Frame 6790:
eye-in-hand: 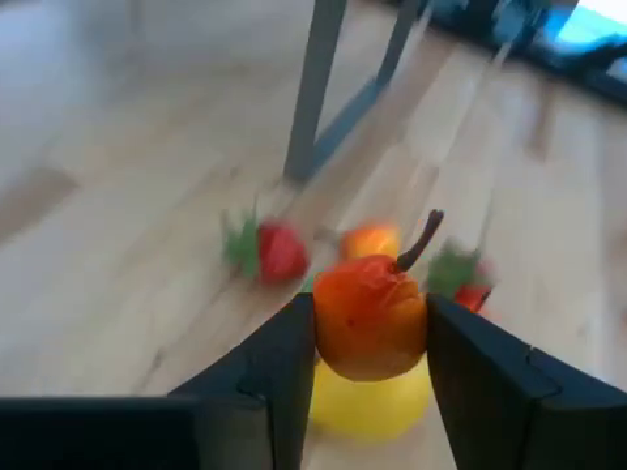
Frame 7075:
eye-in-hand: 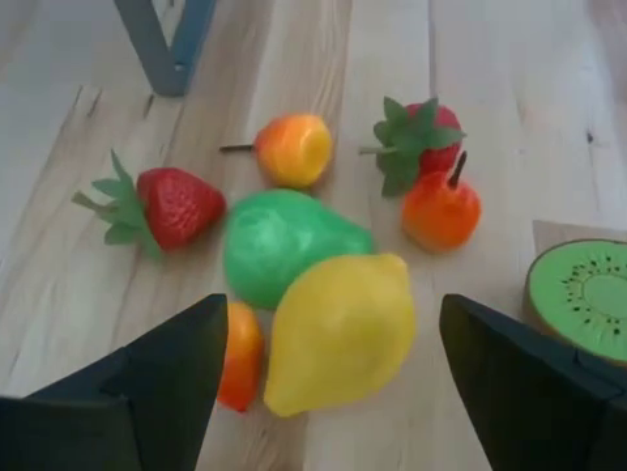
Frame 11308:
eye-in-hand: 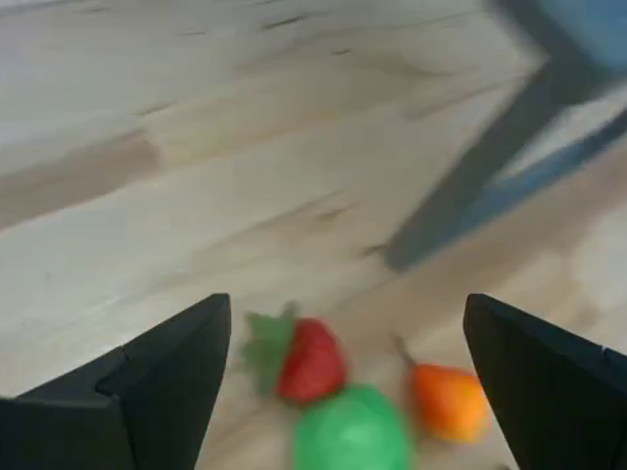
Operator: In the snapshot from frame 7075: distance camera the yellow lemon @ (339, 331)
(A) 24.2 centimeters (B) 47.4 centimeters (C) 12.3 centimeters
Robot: (C) 12.3 centimeters
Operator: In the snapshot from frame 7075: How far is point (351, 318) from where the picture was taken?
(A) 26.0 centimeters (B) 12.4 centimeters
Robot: (B) 12.4 centimeters
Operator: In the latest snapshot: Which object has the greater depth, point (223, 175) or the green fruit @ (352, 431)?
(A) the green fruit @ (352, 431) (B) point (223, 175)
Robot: (B) point (223, 175)
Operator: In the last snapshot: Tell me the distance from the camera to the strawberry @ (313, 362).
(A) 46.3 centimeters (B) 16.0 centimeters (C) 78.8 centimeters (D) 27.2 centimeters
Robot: (B) 16.0 centimeters
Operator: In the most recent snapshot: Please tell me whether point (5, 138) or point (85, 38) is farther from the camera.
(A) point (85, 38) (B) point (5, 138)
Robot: (A) point (85, 38)
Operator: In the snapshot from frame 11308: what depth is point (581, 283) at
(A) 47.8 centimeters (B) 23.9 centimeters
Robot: (B) 23.9 centimeters
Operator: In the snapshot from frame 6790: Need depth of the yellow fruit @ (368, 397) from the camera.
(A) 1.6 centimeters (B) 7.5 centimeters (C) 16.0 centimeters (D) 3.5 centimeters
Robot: (C) 16.0 centimeters
